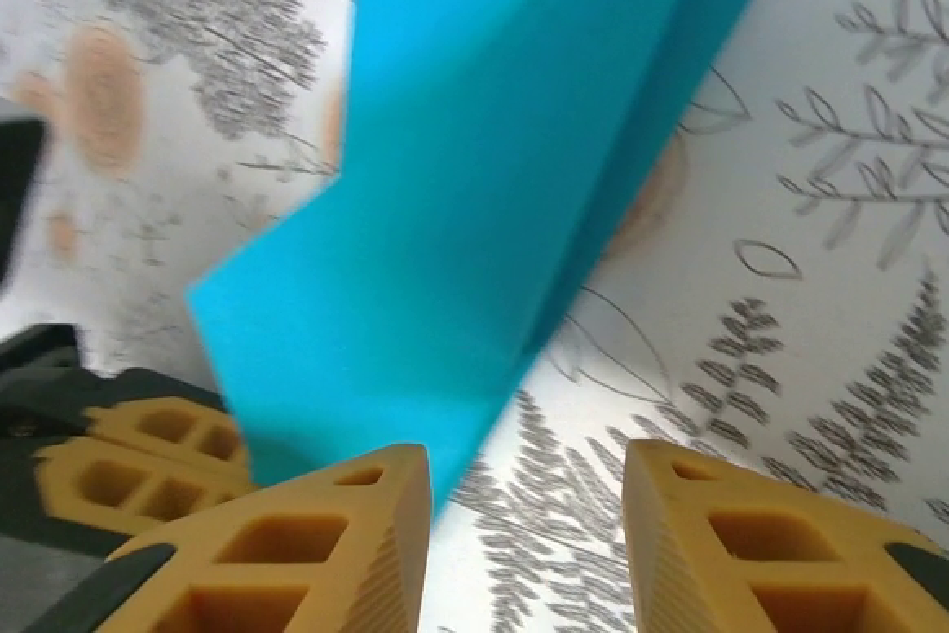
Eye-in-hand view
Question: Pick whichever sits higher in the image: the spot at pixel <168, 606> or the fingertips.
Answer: In the image, the fingertips appear higher than the spot at pixel <168, 606>.

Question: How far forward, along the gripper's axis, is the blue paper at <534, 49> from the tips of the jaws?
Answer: ~34 millimeters.

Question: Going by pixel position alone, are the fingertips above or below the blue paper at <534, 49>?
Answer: The fingertips appear below the blue paper at <534, 49> in the photo.

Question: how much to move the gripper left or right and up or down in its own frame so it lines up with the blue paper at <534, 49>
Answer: Right: 1 millimeter, up: 54 millimeters.

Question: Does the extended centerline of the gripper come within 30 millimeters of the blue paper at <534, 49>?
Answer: No.

